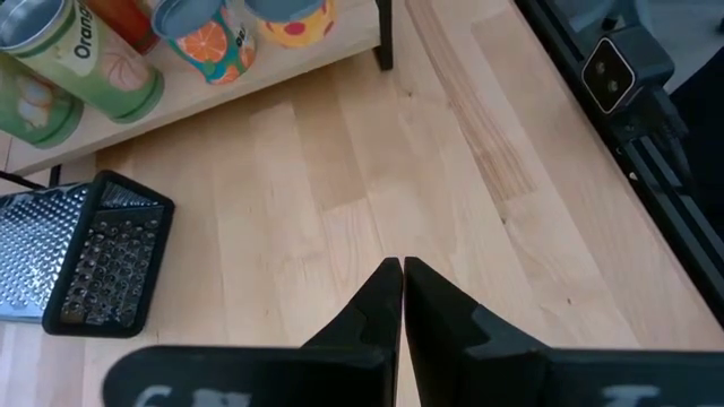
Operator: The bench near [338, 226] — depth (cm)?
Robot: Approx. 31.0 cm.
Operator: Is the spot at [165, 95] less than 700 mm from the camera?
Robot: Yes.
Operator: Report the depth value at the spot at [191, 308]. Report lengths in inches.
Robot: Approx. 12.4 in.
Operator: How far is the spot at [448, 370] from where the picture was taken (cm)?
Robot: Approx. 6.4 cm.
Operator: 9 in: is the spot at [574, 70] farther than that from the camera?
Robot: Yes.
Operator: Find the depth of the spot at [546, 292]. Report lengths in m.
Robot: Approx. 0.255 m.
